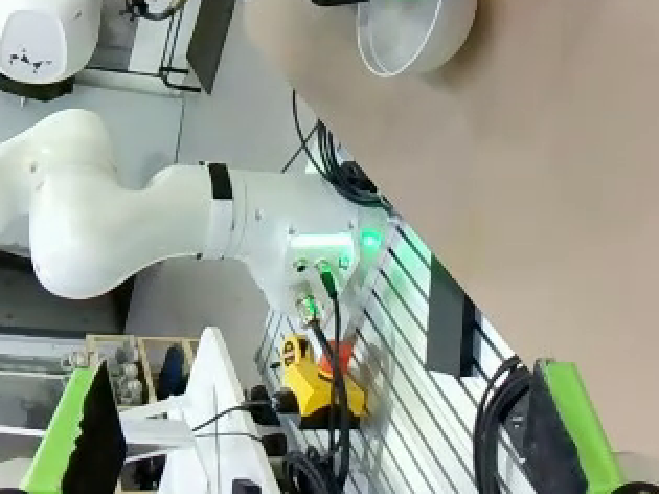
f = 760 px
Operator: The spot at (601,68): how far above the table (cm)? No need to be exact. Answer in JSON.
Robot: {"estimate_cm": 0}
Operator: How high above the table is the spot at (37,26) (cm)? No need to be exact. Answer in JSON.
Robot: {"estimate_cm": 29}
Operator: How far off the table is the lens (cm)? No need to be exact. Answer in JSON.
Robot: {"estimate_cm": 32}
